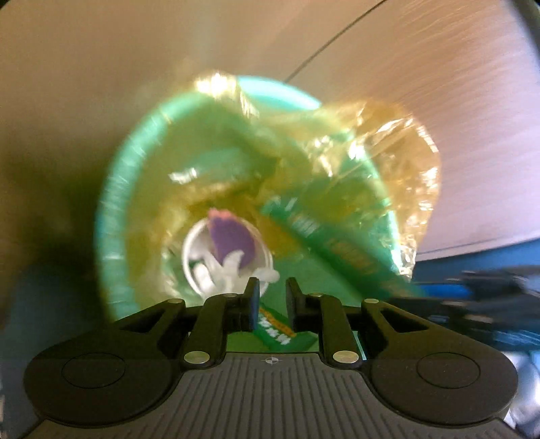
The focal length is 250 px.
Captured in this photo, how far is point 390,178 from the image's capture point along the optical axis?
0.26m

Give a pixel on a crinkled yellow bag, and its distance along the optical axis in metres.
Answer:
(398, 158), 0.245 metres

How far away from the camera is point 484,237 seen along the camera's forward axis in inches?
11.43

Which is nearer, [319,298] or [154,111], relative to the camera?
[319,298]

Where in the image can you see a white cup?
(199,253)

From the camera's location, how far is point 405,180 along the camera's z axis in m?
0.25

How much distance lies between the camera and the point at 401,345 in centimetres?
5.8

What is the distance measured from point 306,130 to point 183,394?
24.4 cm

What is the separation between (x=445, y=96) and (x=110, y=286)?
335 millimetres

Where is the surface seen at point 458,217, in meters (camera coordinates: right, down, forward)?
(0.276, -0.009, 0.295)

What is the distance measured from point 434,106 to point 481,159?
90 mm

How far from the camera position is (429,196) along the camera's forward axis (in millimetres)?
240

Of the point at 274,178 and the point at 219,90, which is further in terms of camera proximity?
the point at 274,178

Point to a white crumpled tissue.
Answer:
[229,273]

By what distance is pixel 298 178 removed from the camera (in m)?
0.30

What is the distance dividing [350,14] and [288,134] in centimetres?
14.9

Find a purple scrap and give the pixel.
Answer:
(229, 239)

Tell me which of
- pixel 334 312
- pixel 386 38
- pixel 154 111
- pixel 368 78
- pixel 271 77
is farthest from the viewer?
pixel 271 77

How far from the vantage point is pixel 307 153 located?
26.3cm

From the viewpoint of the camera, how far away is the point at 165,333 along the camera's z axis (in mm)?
70

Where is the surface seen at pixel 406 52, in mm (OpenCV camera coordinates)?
(137, -172, 182)
